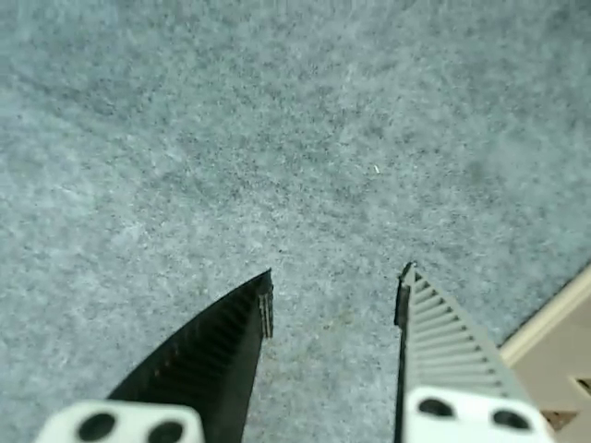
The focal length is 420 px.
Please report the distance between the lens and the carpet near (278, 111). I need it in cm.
13.7
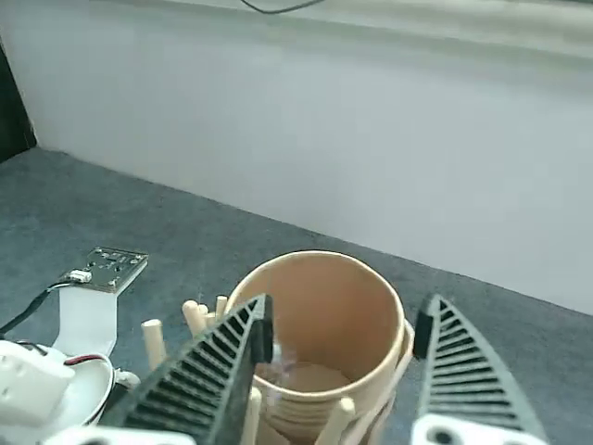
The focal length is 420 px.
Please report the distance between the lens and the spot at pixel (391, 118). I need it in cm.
41.8
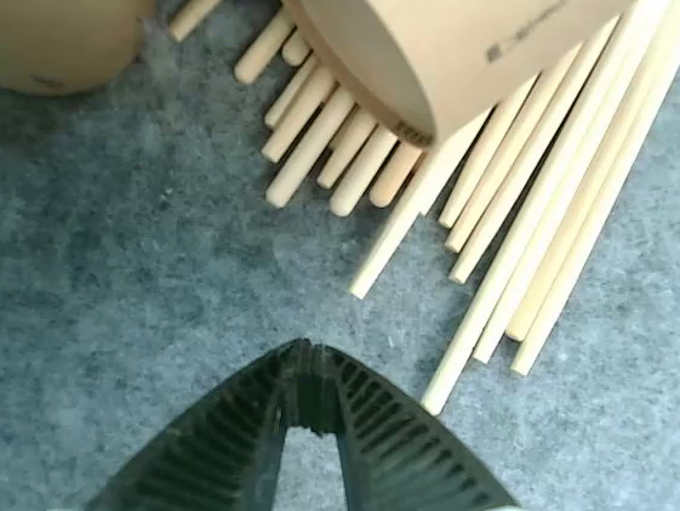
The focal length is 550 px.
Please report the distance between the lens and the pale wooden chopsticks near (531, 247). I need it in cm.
14.3
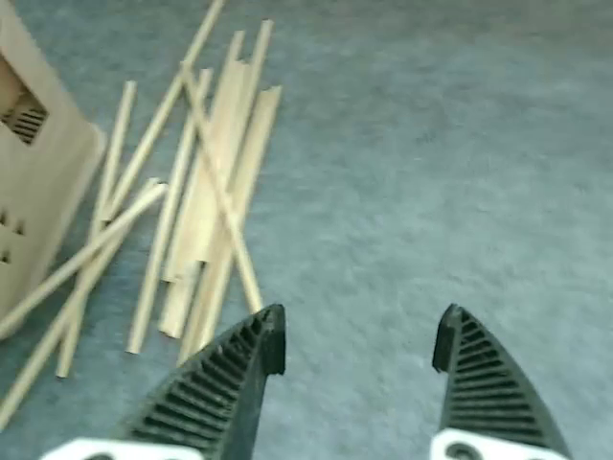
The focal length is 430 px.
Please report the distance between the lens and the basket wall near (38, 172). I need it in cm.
22.5
